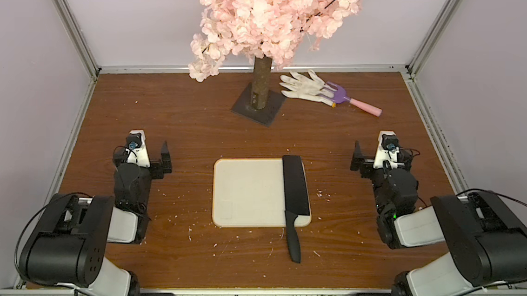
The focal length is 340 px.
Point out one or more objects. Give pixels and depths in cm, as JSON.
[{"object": "purple pink garden rake", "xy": [340, 96], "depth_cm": 113.6}, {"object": "white work glove", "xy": [294, 84], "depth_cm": 118.7}]
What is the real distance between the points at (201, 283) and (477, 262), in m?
0.571
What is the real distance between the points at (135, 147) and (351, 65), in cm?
87.3
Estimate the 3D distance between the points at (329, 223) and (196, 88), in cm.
60.4
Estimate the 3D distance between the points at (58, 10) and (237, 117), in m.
0.649
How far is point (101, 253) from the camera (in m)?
0.495
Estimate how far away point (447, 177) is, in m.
0.965
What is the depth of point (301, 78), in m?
1.201
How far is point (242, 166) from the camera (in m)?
0.982
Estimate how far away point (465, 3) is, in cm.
100.2
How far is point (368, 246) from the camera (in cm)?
84.3
